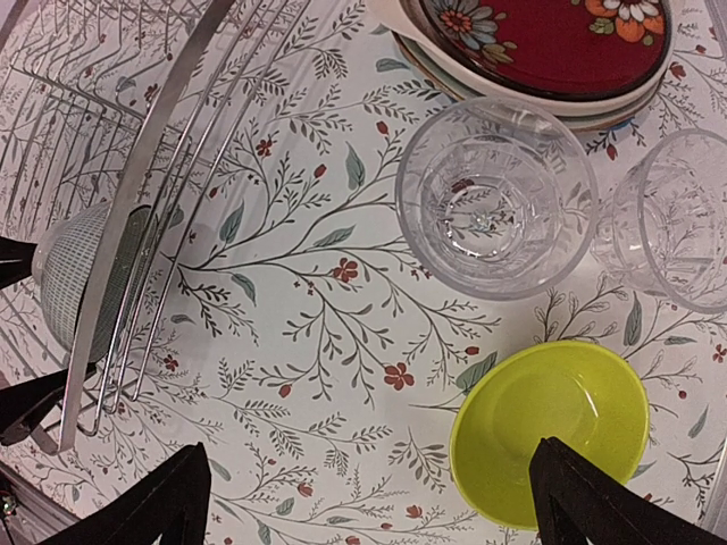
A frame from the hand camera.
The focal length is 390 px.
- whats the distance to the dish rack @ (130, 95) from the gripper fingers
In inches, please. Roughly is fine. Format: JSON
- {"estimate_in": 15}
- Would a 2 in advance of the TCP along its approach vector fall short of the yellow-green bowl @ (569, 391)? Format: JSON
- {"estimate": true}
- how much left or right till im lined up with the yellow-green bowl @ (569, 391)
In inches, please. Roughly is fine. Format: JSON Positive means right.
- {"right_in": 5}
